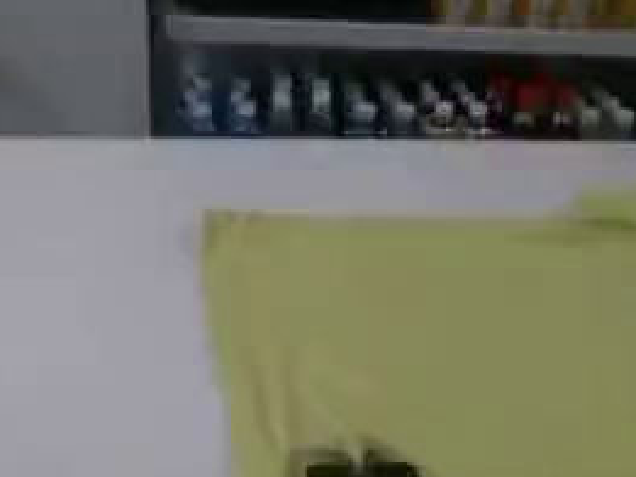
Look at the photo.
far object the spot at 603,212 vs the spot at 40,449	spot at 603,212
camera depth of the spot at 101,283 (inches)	18.4
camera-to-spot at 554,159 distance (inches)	27.1
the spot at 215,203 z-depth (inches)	22.5
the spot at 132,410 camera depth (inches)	14.6
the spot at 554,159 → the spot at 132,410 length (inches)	17.9
